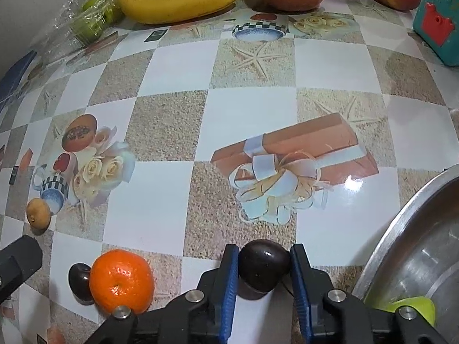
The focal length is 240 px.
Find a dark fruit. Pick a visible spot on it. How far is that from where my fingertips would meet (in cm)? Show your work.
Where the fingertips would meet: at (263, 256), depth ~ 12.9 cm
Dark fruit: at (263, 262), depth ~ 10.9 cm
Forward = object depth - fingertip depth = 10.9 - 12.9 = -2.0 cm
Right of the fingertips ~ 0.0 cm
Down from the fingertips ~ -0.3 cm
Distance = sqrt(forward**2 + right**2 + down**2) = sqrt((-2.0)**2 + 0.0**2 + (-0.3)**2) = 2.0 cm
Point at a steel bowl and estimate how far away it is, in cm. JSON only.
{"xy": [437, 249], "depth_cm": 12.0}
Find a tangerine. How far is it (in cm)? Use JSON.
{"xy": [121, 276], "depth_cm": 10.3}
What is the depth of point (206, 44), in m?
0.184
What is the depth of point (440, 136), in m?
0.141
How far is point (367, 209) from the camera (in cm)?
13.2
